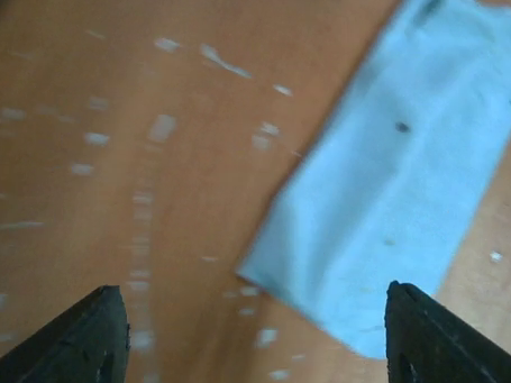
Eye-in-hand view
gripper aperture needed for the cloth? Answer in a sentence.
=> The estimated width of the cloth is 6cm.
